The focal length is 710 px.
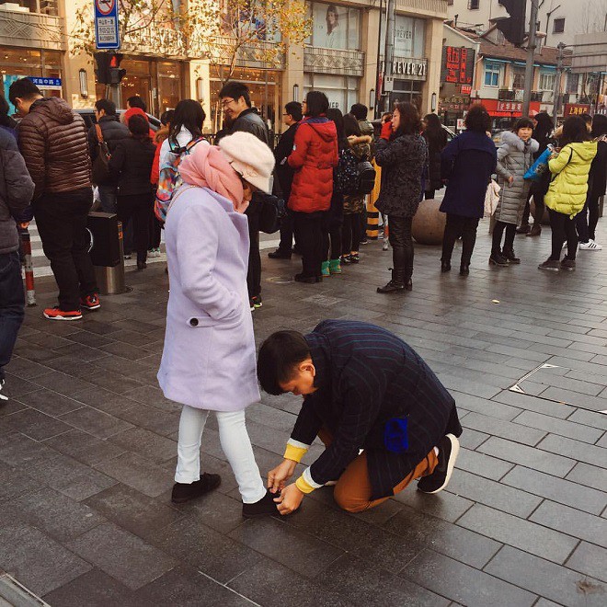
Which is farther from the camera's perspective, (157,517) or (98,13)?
(98,13)

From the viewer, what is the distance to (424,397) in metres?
3.15

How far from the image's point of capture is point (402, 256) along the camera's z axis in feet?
24.6

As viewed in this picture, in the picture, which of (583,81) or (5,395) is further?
(583,81)

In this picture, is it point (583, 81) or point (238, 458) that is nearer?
point (238, 458)

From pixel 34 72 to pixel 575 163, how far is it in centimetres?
2211

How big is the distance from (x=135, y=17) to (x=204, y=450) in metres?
26.9

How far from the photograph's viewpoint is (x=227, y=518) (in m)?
3.31

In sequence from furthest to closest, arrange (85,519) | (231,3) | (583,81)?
(583,81), (231,3), (85,519)

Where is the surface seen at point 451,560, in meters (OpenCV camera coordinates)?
(0.62, 1.08, 3.00)

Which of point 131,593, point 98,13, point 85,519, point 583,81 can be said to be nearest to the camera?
point 131,593

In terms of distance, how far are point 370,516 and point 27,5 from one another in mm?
26012

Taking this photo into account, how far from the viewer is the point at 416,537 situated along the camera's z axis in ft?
10.4

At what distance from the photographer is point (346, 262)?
29.3 ft

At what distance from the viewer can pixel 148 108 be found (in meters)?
29.1

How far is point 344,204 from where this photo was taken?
824cm

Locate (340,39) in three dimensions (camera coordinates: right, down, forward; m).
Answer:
(1.96, -13.89, 37.44)

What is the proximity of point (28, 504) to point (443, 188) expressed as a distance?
16460 millimetres

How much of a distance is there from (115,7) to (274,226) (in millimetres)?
7937

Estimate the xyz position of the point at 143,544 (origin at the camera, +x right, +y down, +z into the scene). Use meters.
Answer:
(-0.70, 1.04, 3.09)

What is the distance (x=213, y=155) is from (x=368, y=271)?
5715 mm

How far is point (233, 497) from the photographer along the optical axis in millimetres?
3504

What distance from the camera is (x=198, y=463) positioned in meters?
3.40
